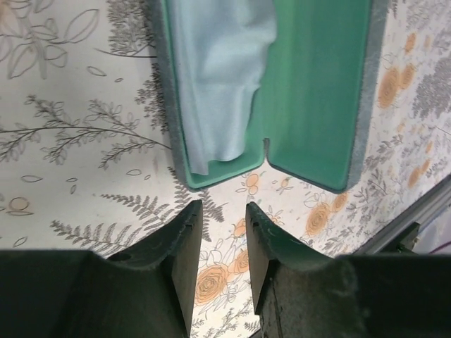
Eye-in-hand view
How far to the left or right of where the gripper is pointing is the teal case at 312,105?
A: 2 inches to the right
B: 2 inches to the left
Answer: A
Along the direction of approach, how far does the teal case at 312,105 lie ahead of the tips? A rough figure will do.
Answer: 2 inches.
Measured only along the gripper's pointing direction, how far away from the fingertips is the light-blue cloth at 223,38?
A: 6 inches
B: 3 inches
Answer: B
